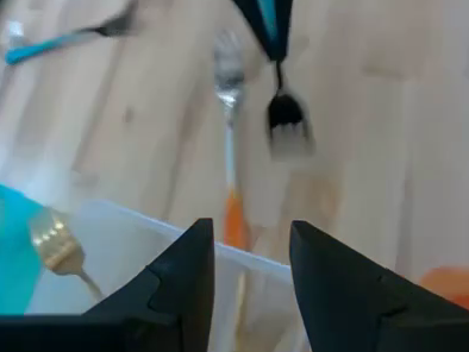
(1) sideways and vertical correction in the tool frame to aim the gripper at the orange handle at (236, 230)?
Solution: It's 0.004 metres to the right and 0.098 metres down in the gripper's frame.
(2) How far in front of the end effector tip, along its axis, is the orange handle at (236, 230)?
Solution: 0.181 metres from the fingertips.
